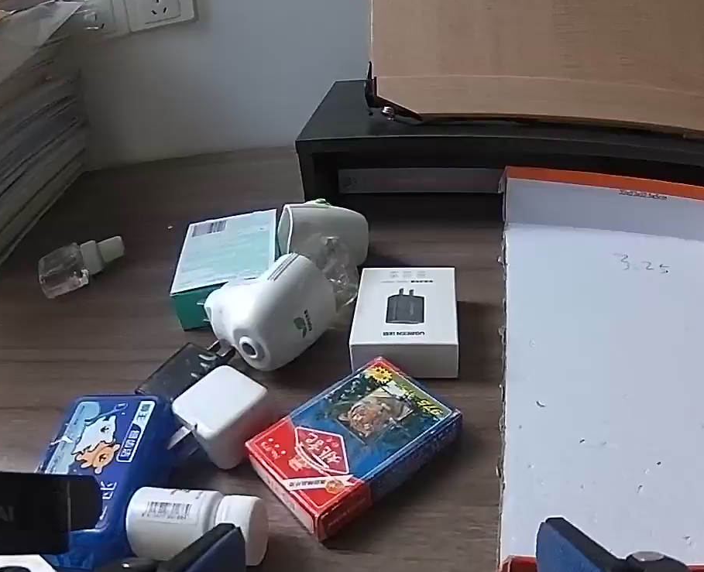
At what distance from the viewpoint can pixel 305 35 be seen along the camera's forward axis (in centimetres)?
59.6

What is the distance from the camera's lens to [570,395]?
11.37 inches

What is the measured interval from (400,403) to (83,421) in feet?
0.528

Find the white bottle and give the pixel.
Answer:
(197, 521)

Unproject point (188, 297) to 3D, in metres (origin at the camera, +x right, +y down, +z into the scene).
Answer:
(-0.104, 0.005, 0.362)

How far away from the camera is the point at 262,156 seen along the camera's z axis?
0.638 metres

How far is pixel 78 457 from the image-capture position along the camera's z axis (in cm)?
24.6

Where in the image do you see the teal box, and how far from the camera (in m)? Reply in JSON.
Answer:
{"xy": [220, 262], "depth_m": 0.384}

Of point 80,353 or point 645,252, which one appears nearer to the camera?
point 80,353

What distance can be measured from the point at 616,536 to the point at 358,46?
54.0cm

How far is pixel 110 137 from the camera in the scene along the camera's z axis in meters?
0.684

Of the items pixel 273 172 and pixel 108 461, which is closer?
pixel 108 461

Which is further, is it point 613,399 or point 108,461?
point 613,399

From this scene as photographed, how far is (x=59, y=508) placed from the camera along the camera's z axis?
0.113 m

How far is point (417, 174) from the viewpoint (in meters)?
0.496

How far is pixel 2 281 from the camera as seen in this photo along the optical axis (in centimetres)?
48.3

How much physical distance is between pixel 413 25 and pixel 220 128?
0.973 ft

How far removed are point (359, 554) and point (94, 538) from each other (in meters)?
0.115

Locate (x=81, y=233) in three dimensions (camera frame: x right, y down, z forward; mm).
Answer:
(-269, -62, 536)
